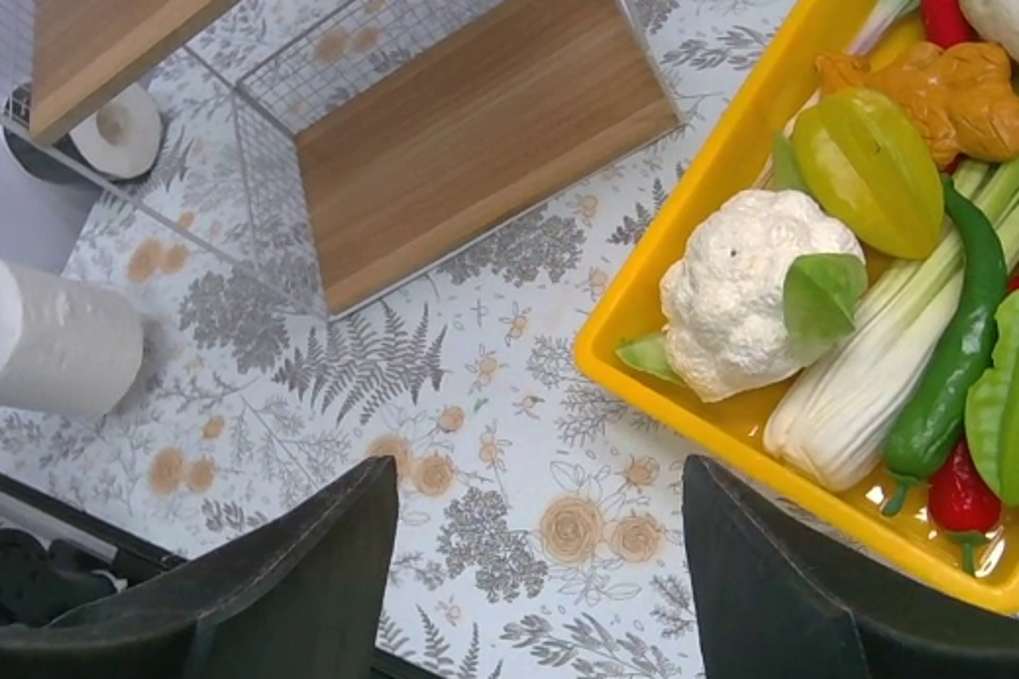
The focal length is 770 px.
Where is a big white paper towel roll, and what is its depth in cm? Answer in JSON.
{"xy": [61, 352], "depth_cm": 57.3}
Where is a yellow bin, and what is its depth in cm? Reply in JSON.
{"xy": [829, 14], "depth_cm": 44.9}
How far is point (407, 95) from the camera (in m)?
0.624
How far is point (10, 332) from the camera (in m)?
0.545
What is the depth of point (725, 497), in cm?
11.7
